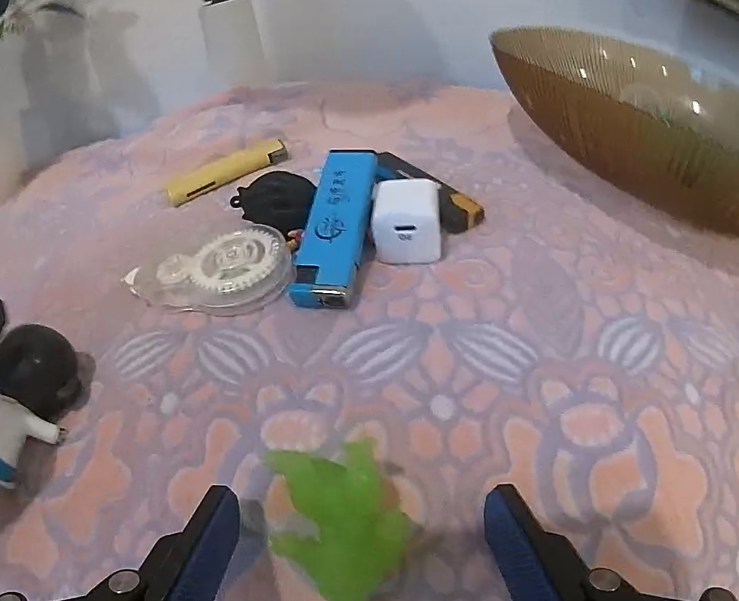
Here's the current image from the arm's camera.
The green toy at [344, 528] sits 109 millimetres from the camera.
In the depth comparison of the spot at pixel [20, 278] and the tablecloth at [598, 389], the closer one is the tablecloth at [598, 389].
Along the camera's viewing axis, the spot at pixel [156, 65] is 395 millimetres out.
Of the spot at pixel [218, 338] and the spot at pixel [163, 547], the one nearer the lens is the spot at pixel [163, 547].
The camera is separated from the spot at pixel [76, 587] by 93 millimetres.
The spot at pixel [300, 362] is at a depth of 154 millimetres.
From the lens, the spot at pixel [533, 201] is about 218 millimetres away.
